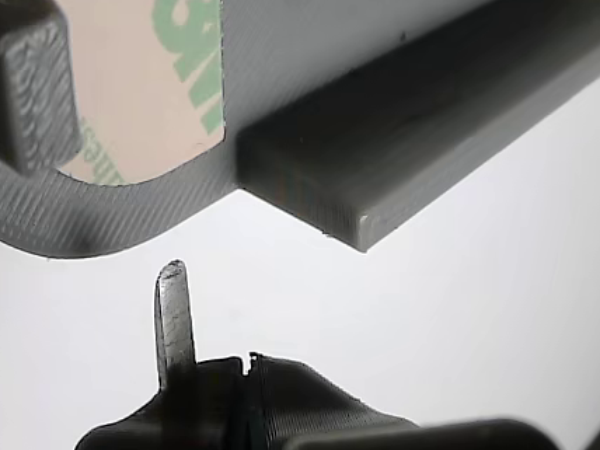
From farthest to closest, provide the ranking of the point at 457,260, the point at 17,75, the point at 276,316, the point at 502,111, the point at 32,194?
1. the point at 457,260
2. the point at 276,316
3. the point at 502,111
4. the point at 32,194
5. the point at 17,75

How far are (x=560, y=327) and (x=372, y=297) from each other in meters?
0.211

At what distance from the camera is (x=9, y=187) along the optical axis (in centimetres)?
10.0

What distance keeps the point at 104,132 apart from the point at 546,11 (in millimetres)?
91

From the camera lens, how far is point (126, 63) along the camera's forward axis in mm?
106

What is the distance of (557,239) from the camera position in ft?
1.352

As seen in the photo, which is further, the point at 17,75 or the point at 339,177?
the point at 339,177

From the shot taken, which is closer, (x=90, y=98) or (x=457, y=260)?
(x=90, y=98)

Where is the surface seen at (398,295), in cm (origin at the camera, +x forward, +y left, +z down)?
(30.9, -3.1, 2.2)

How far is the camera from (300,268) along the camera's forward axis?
0.834 ft

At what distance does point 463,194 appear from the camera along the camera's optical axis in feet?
1.039

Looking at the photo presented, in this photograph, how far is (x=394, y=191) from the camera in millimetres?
122

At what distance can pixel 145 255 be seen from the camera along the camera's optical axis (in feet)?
0.675

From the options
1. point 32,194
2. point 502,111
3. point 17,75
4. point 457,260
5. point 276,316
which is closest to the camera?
point 17,75

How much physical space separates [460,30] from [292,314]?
12.4 centimetres

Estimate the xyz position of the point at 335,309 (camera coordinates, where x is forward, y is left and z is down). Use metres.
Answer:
(0.279, -0.010, 0.024)

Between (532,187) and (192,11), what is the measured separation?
0.899 feet

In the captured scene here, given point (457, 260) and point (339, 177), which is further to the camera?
point (457, 260)

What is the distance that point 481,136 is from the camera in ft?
0.441

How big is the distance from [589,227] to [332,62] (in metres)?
0.336

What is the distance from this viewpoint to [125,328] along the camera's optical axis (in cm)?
21.0

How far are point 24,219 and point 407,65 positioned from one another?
0.217 ft

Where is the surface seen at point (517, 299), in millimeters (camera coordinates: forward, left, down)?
(403, -92, 32)
